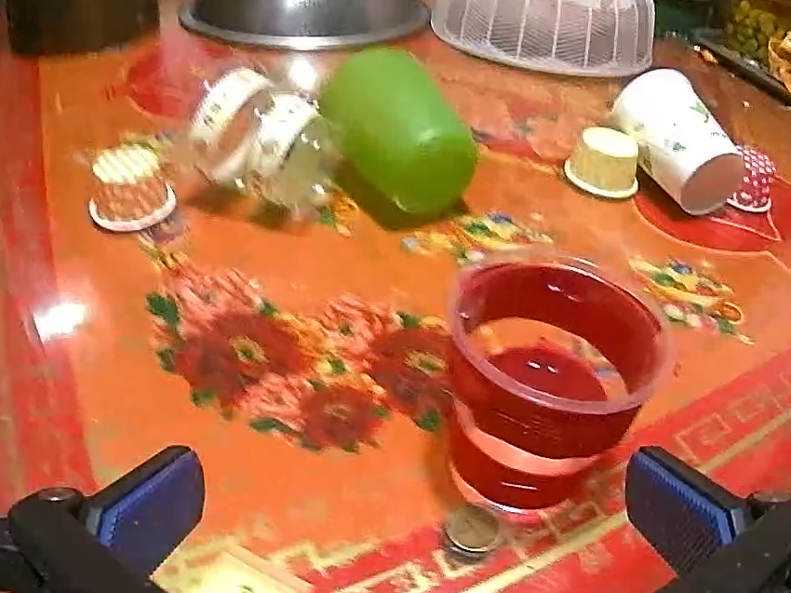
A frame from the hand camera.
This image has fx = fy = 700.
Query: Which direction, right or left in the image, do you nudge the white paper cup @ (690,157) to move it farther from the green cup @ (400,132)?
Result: right
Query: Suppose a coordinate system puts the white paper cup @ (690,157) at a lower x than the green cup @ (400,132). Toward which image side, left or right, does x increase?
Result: left
